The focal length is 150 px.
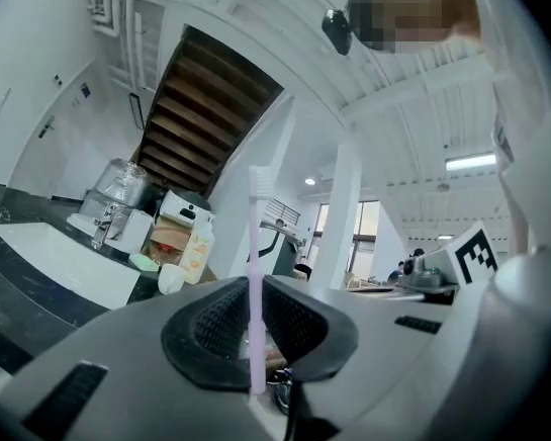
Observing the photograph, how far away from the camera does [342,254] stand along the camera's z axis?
141.8 cm

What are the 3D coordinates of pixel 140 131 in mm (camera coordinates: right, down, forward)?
(-3190, -2084, 2429)

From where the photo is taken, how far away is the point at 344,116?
1.535m

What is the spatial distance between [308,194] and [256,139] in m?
4.584

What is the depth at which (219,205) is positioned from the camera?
1.907 metres

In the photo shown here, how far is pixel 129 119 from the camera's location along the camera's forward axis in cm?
197.9

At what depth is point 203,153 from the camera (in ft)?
6.685

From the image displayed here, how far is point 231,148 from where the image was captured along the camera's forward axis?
1.976 metres

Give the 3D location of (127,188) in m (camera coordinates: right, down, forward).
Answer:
(-1.469, -0.295, 1.094)

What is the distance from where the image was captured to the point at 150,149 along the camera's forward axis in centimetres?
173.9

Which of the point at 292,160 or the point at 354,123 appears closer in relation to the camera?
the point at 354,123

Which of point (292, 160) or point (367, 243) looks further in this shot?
point (367, 243)

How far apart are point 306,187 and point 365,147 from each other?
4.020m

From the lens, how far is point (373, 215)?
20.987 ft

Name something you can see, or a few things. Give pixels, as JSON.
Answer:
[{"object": "toothbrush", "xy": [255, 254]}]

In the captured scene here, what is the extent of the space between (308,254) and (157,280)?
616.1 centimetres

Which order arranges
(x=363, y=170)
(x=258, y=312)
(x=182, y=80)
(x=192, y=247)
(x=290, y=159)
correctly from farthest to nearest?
(x=290, y=159), (x=363, y=170), (x=182, y=80), (x=192, y=247), (x=258, y=312)

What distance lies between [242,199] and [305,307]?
1334 millimetres
